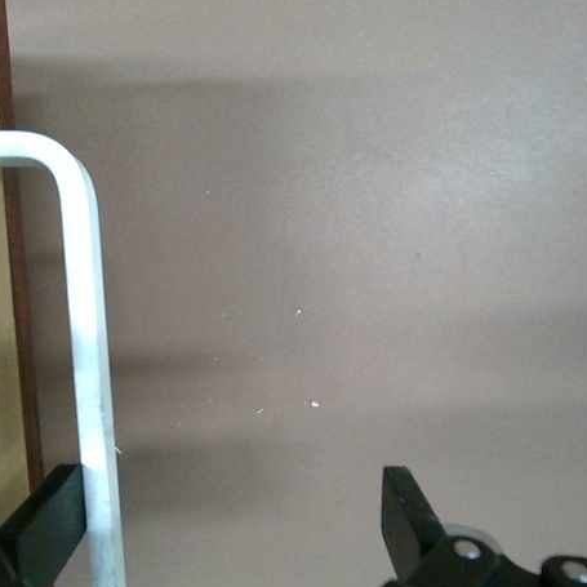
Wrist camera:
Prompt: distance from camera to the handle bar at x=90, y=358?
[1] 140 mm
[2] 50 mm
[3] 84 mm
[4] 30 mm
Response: 1

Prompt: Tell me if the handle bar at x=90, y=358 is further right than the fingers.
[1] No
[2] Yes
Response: 1

